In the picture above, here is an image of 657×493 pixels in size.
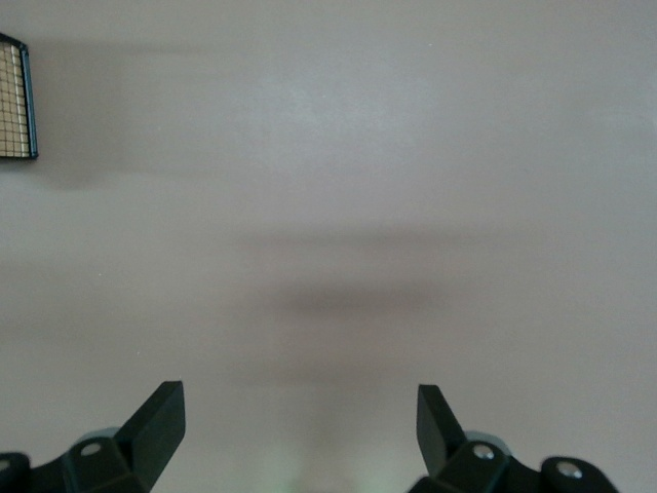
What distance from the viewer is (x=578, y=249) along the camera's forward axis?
0.59 metres

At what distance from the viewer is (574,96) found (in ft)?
1.79

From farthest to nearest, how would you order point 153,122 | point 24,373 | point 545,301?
point 24,373, point 545,301, point 153,122

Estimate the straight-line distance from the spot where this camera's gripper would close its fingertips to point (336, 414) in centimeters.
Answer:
53.3

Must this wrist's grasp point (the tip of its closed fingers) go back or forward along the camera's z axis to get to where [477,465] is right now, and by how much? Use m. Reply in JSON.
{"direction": "back", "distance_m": 0.066}

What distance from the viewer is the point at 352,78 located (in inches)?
21.61

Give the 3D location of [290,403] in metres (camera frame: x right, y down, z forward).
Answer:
(-0.067, 0.254, 0.650)

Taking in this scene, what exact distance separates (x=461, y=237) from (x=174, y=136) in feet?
1.46

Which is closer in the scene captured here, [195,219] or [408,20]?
[408,20]

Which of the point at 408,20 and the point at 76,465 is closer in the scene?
the point at 76,465

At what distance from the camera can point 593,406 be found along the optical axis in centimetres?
63.9

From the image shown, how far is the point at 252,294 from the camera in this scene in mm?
614

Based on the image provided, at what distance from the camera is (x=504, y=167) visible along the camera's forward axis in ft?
1.86

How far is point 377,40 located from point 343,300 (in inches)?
14.70

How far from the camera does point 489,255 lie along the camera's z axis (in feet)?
1.95

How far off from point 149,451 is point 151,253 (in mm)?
533

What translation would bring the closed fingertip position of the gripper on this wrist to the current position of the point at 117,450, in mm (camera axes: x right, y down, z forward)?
(-47, -5, -57)

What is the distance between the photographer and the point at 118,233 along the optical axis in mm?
600

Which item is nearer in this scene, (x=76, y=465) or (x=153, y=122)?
(x=76, y=465)

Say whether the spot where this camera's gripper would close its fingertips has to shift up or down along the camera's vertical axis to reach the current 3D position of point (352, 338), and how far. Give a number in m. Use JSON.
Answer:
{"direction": "down", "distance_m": 0.082}

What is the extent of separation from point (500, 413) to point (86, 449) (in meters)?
0.68

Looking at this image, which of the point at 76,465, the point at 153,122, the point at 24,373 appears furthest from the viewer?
the point at 24,373

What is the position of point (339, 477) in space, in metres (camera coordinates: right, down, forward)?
(0.014, 0.392, 0.676)

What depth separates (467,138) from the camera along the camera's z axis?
0.56 m

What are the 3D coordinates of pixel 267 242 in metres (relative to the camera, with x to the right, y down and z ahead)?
(-0.096, -0.008, 0.597)

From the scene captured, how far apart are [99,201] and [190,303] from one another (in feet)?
0.67

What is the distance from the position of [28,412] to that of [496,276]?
31.36 inches
